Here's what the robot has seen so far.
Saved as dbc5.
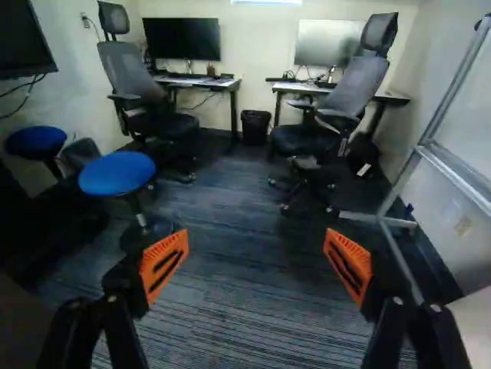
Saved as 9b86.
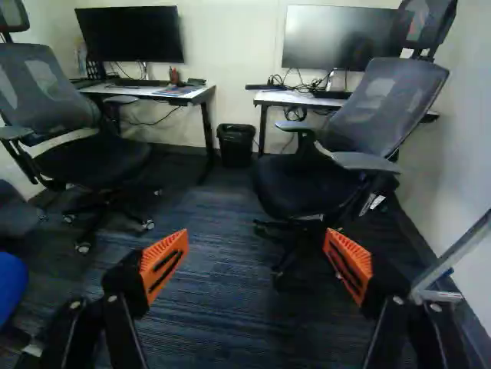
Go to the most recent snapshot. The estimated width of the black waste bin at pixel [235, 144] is 0.33 m.
